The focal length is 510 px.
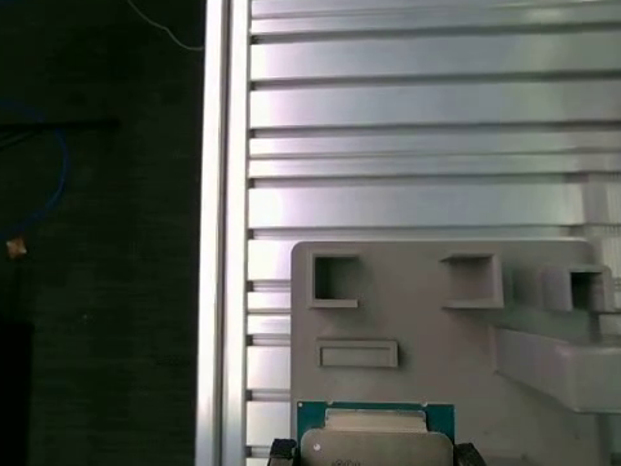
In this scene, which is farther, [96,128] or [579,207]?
[96,128]

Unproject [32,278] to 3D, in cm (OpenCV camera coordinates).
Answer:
(-69.1, 11.2, 124.5)

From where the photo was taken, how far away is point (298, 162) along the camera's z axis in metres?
0.398

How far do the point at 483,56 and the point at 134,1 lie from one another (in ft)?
3.912

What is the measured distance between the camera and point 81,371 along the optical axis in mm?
1210

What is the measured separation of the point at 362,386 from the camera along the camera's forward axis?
1.201ft

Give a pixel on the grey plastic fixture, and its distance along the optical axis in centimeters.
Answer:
[448, 327], 36.8 centimeters

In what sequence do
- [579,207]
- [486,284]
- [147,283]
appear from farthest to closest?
1. [147,283]
2. [579,207]
3. [486,284]

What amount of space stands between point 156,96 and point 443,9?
3.356ft

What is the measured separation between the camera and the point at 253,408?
377 mm

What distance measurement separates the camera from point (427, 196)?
0.389 meters

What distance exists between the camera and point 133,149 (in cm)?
127.0

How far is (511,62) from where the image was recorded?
0.397m

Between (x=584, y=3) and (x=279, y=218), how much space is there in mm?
293

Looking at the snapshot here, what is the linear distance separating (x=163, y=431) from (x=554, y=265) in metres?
1.053

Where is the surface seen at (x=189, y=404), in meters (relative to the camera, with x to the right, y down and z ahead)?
(-0.282, 0.398, 1.185)

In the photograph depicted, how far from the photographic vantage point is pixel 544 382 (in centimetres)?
26.2

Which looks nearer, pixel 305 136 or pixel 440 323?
pixel 440 323
